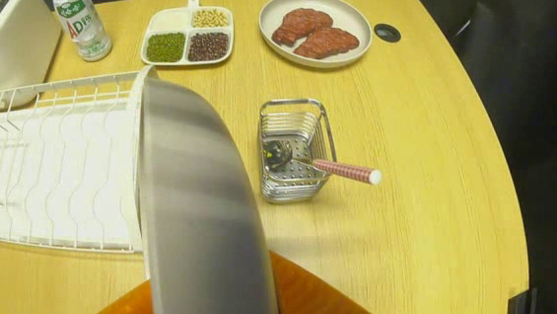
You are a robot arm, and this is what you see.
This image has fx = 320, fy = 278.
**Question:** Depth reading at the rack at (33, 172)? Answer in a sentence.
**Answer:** From the lens, the rack at (33, 172) is about 370 mm away.

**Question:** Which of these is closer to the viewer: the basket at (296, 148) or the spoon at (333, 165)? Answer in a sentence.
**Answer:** In the comparison between the basket at (296, 148) and the spoon at (333, 165), the closer to the camera is the spoon.

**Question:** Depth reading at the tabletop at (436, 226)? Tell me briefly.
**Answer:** The tabletop at (436, 226) is at a depth of 394 mm.

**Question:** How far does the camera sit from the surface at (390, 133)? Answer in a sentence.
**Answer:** In this image, the depth of the surface at (390, 133) is roughly 464 mm.

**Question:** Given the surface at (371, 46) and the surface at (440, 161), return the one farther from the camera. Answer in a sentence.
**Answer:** In terms of distance to the camera, between the surface at (371, 46) and the surface at (440, 161) the larger belongs to the surface at (371, 46).

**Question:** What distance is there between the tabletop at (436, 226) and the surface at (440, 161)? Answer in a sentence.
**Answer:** A straight line from the tabletop at (436, 226) to the surface at (440, 161) would be 114 mm long.

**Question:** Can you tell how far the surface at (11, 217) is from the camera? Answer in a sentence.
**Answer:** The surface at (11, 217) has a depth from the camera of 334 mm.

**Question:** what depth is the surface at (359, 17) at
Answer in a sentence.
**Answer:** Looking through the camera, the surface at (359, 17) is about 544 mm away.

